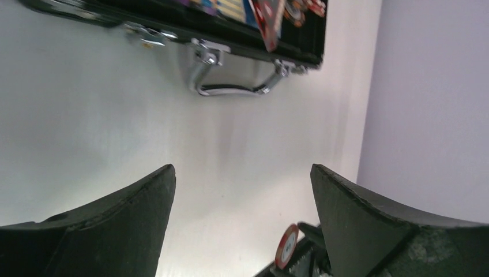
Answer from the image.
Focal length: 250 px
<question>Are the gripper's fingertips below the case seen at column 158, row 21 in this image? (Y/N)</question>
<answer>Y.</answer>
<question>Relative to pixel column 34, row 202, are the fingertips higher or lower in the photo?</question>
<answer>The fingertips are higher in the photo.</answer>
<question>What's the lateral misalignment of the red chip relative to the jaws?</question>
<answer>The sideways correction needed to align the end effector with the red chip is 1.5 inches to the right.</answer>
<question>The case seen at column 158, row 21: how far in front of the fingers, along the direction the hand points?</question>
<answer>Only counting the approach direction, the case seen at column 158, row 21 is forward of the fingertip plane by 1.6 inches.</answer>
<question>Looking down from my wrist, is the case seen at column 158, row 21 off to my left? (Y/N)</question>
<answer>Y.</answer>
